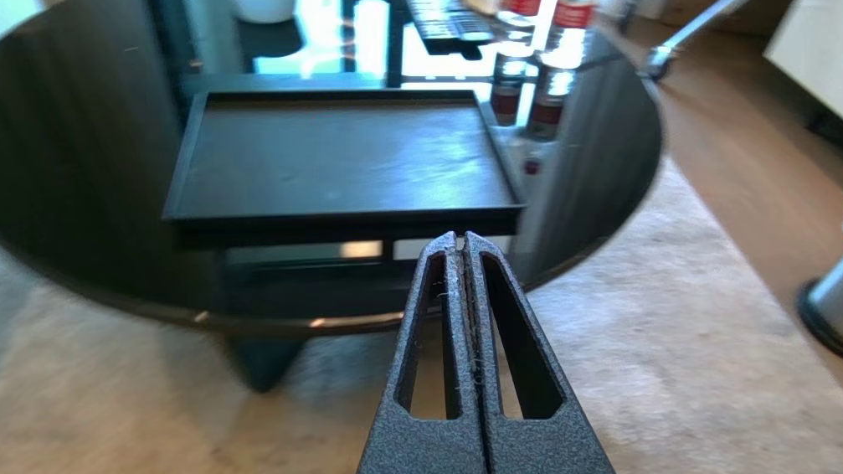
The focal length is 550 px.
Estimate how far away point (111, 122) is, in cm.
64.5
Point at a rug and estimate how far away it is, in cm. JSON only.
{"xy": [124, 458], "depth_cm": 82.1}
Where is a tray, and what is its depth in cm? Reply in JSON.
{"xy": [310, 167], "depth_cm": 60.2}
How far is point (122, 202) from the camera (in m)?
0.549
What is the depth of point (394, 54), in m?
0.823
